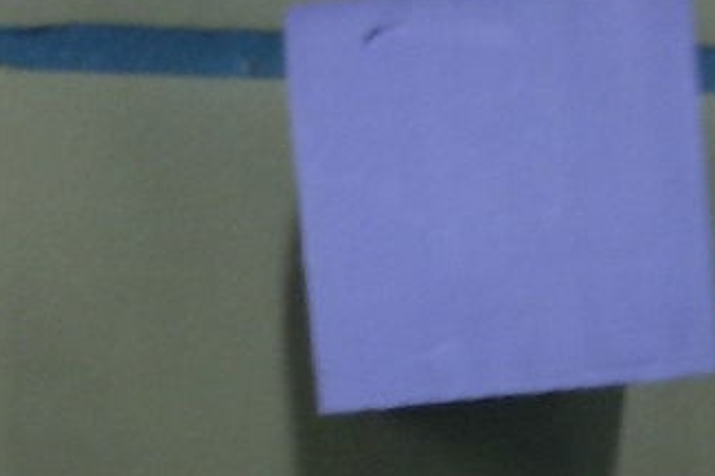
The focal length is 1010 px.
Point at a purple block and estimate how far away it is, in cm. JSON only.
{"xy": [507, 240], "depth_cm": 15.9}
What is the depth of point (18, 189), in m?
0.217
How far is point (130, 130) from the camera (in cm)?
21.8
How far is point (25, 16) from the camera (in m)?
0.219
